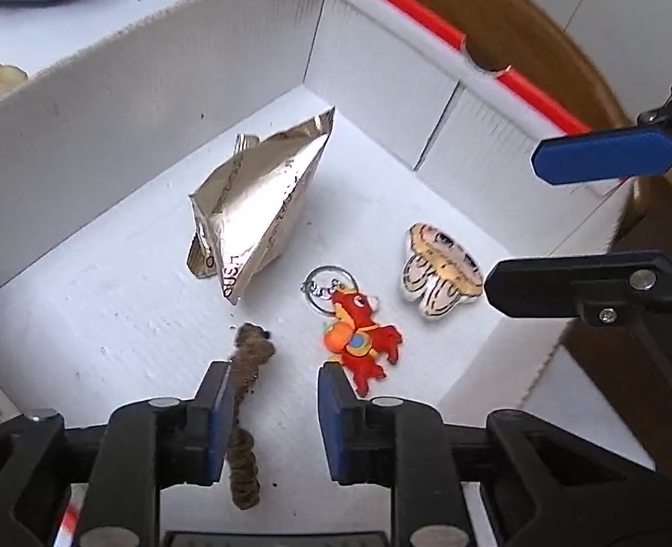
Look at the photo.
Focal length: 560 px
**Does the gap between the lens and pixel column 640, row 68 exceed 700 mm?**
Yep

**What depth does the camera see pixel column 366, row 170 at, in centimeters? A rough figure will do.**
35

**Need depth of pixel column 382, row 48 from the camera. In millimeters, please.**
312

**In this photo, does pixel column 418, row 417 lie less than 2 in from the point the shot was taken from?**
Nope

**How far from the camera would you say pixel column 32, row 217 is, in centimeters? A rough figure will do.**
24

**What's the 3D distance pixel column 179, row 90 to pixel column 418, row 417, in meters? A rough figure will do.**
0.23

